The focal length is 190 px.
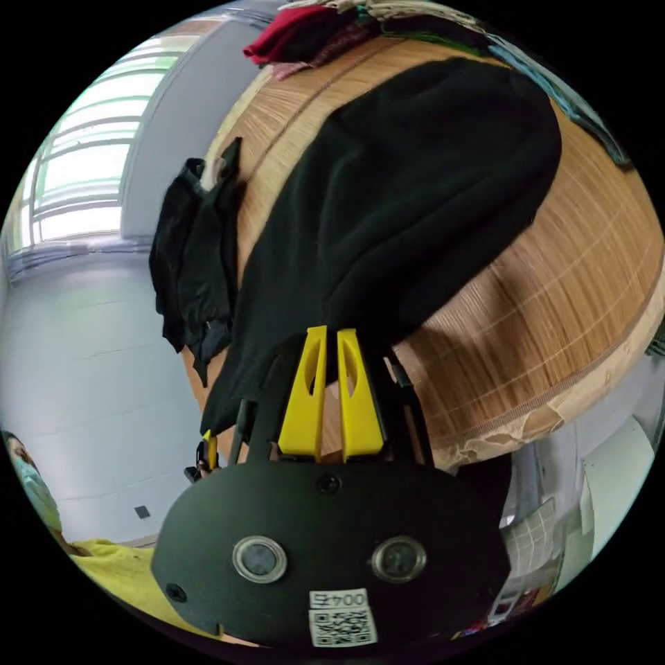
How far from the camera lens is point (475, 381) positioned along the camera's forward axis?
6.38 inches

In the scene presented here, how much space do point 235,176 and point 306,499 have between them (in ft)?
2.01

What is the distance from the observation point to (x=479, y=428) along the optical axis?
0.16 metres

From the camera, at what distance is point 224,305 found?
1.396ft

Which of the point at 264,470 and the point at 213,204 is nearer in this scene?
the point at 264,470

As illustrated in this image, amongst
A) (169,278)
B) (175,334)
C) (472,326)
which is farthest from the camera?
(175,334)

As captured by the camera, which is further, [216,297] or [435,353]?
[216,297]

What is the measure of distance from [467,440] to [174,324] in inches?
43.85

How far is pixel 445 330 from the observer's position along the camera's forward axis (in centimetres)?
17.4

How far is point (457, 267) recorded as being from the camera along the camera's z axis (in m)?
0.14

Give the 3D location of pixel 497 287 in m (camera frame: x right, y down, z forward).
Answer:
(0.150, -0.047, 0.138)

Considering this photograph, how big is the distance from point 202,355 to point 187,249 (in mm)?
382

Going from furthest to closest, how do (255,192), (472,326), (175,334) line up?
1. (175,334)
2. (255,192)
3. (472,326)

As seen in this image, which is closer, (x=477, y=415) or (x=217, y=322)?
(x=477, y=415)

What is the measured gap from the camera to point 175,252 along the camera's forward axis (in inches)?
17.14

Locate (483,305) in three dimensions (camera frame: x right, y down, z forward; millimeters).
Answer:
(139, -31, 149)

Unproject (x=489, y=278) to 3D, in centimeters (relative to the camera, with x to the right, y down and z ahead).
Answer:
(14.3, -5.5, 14.0)

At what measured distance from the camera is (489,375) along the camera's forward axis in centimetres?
15.3

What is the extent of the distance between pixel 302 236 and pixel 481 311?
0.22 metres

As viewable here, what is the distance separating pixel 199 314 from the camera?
517 millimetres

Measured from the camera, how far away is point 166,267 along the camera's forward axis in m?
0.49

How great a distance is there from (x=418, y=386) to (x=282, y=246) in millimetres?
254

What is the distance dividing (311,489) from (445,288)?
0.584 ft
